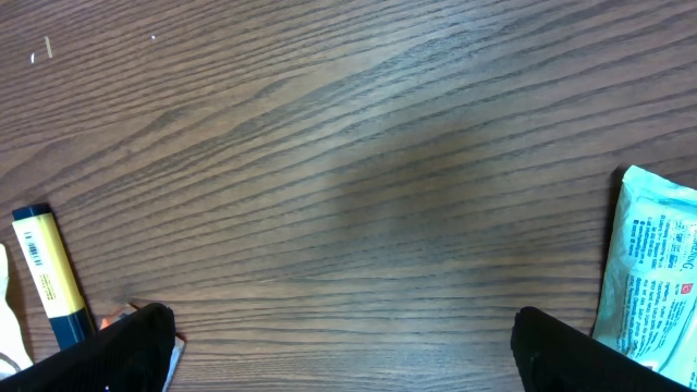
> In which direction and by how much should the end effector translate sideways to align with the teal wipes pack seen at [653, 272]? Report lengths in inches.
right 5.5 in
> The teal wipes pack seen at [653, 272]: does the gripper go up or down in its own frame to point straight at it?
down
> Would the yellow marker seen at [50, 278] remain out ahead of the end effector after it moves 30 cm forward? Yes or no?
no
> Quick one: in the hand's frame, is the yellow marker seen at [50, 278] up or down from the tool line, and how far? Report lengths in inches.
down 3.4 in
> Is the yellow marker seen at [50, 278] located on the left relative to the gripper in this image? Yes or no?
yes
